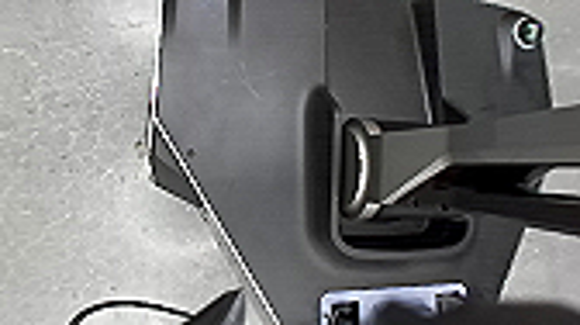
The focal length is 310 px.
Is the surface at (70, 184) set back farther from the camera than the surface at (557, 209)? True or false?
True
Along the viewing direction, how far away is the surface at (91, 271)? Tell me briefly.
Maybe 657 mm.
Need depth of the surface at (274, 39) from the camera. Answer in a sentence.
It's about 439 mm away.
Compute the depth of the surface at (574, 209) in camera coordinates. Tell me briefly.
Approximately 195 mm.
Please tell me whether the surface at (174, 226) or the surface at (302, 223) is farther from the camera. Answer in a sentence.
The surface at (174, 226) is the more distant one.
